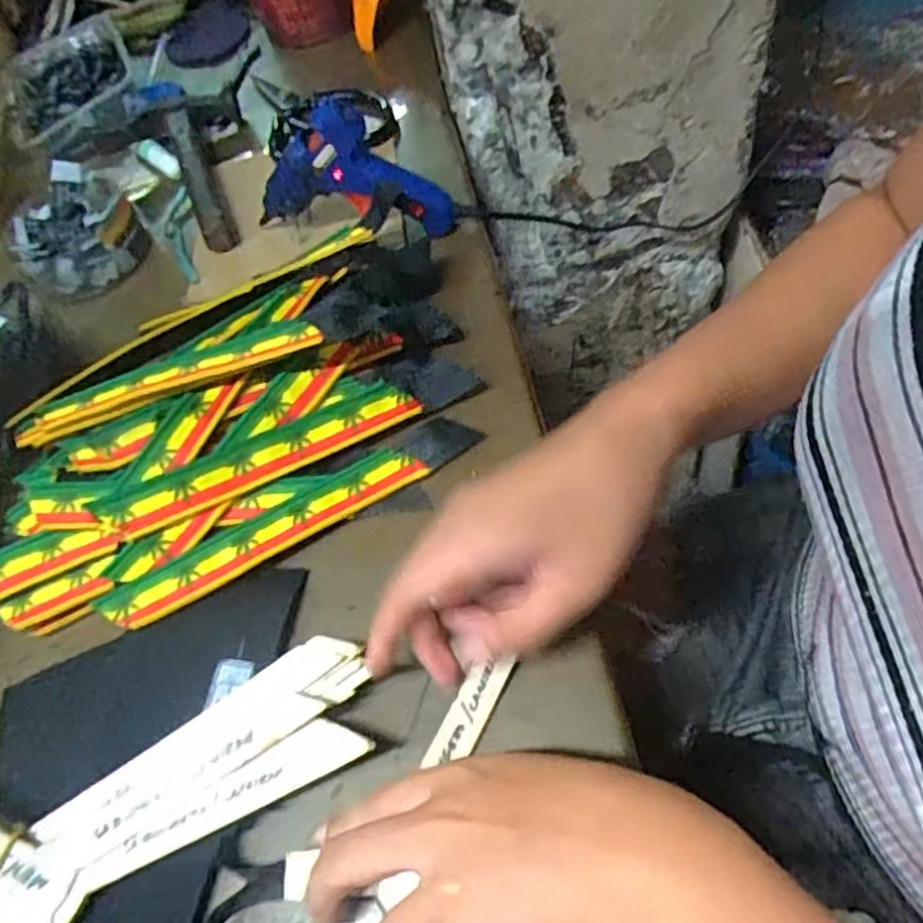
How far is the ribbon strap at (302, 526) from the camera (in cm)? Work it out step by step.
Opposite edges: (109, 618), (465, 425)
True size ≈ 21.4 cm
Size in the image = √((465 − 109)² + (618 − 425)²) = 405 px
Focal length ≈ 680 px
Distance = focal length × true size ÷ size in the image = 680 × 21.4 ÷ 405 = 35.9 cm
